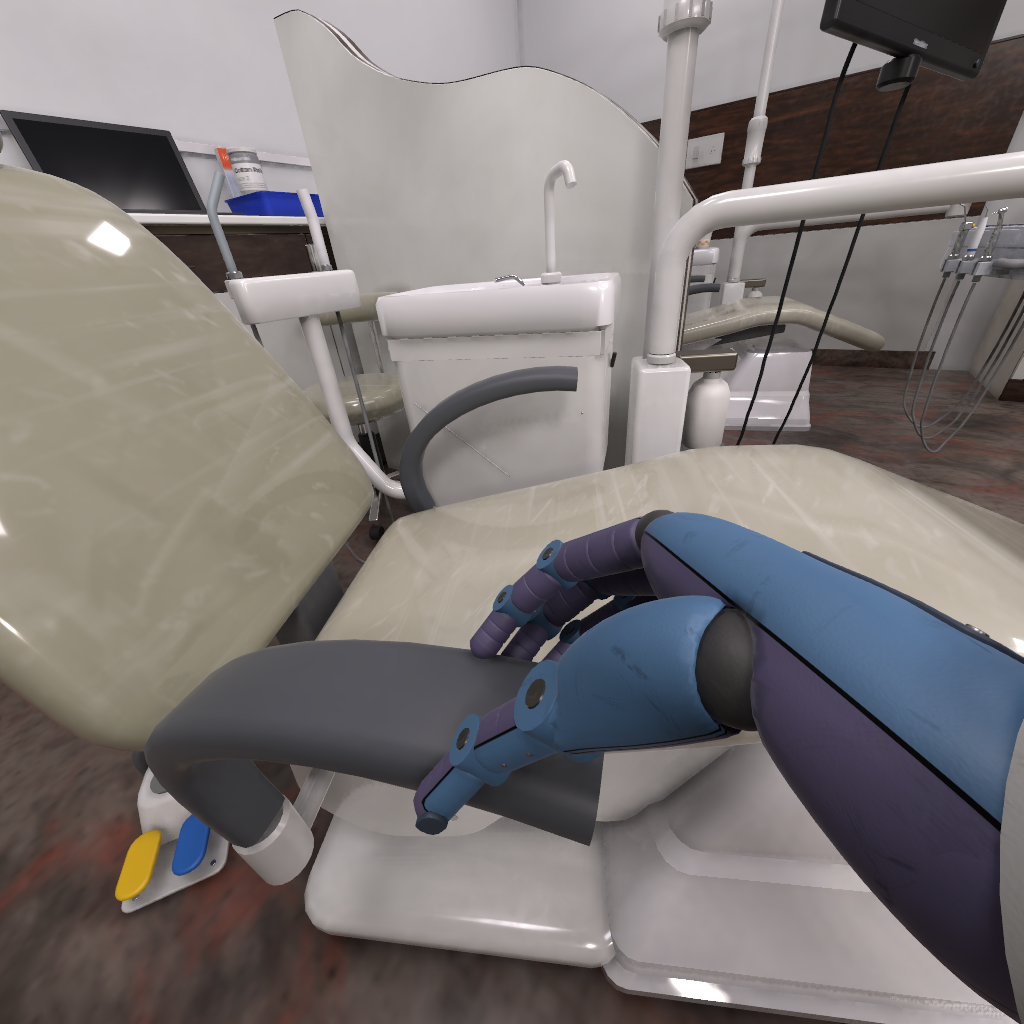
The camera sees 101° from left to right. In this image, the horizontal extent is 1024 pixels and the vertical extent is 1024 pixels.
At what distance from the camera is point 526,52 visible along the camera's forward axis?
2732mm

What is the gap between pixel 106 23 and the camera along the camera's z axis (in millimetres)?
1243

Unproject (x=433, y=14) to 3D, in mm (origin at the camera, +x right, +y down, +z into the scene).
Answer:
(-404, -2558, 2156)

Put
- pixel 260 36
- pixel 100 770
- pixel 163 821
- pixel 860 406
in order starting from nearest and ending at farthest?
pixel 163 821
pixel 100 770
pixel 260 36
pixel 860 406

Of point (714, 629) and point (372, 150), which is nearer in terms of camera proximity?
point (714, 629)

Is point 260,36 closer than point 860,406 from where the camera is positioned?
Yes

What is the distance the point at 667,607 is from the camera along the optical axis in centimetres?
8.8

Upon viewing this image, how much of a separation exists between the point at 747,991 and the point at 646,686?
68.6 cm

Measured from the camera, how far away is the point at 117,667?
34.6 centimetres

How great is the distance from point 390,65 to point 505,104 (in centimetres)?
170.2

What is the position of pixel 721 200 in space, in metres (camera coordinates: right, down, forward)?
(0.349, -0.519, 0.699)

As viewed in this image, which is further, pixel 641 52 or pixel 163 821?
pixel 641 52

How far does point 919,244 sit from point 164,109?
3433 millimetres

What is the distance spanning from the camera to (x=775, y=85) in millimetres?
2243

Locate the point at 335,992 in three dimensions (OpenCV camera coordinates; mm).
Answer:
(-218, 593, 517)

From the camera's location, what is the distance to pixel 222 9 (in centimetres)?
145.6

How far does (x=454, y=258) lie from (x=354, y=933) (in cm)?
144.6

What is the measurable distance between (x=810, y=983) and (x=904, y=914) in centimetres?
68.1

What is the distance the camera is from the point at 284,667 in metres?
0.217

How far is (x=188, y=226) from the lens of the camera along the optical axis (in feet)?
3.688

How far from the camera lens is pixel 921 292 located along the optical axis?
7.603 ft

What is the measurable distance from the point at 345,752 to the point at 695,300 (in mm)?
2612

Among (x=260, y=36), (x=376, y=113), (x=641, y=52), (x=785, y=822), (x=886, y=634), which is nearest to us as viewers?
(x=886, y=634)
